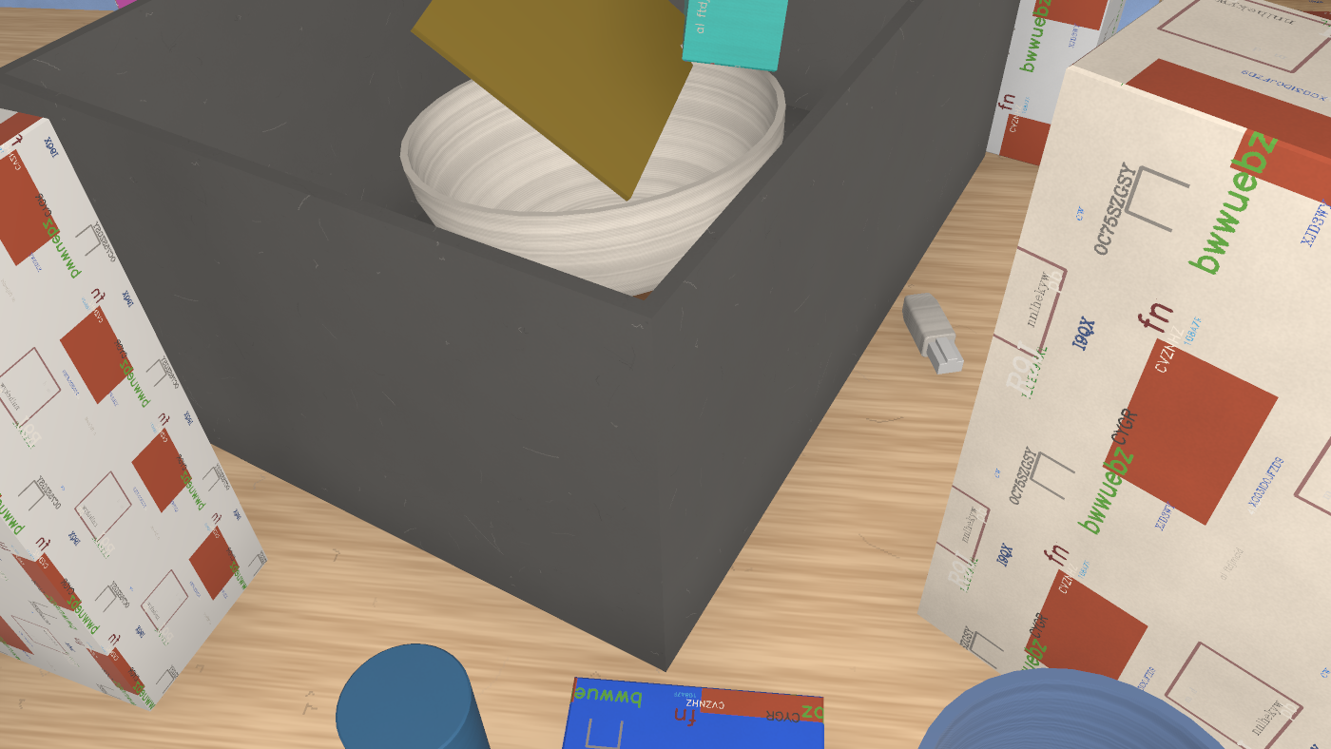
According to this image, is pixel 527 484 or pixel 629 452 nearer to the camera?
pixel 629 452

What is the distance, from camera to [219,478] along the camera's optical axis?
1.214ft

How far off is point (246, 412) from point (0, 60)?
480 mm

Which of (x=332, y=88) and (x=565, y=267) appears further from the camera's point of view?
(x=332, y=88)

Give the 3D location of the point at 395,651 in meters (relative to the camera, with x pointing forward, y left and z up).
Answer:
(0.305, 0.080, -0.082)

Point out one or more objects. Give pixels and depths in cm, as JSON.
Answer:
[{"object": "tile", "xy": [572, 71], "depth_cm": 42.4}]

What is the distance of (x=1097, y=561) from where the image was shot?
0.304 metres

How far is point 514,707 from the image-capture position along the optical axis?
364mm

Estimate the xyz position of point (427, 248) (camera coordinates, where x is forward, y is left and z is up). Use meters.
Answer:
(0.281, 0.065, 0.034)

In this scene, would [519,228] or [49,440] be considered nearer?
[49,440]

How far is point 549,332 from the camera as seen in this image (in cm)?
27.7

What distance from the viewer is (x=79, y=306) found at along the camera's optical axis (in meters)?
0.294

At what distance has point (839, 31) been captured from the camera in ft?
1.954

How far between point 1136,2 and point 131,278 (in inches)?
30.81

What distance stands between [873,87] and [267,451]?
0.280 m

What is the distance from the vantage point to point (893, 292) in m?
0.502

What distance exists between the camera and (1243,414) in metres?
0.244

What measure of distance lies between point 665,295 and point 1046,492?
0.133m
